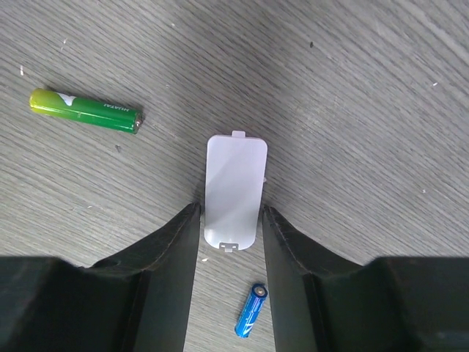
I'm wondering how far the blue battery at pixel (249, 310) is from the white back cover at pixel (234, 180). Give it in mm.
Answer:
93 mm
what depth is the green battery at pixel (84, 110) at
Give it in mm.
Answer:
116 mm
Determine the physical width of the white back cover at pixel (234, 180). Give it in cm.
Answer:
3 cm
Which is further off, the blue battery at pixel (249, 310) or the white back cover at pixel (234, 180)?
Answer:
the blue battery
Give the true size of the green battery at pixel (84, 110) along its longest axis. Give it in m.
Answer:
0.04 m
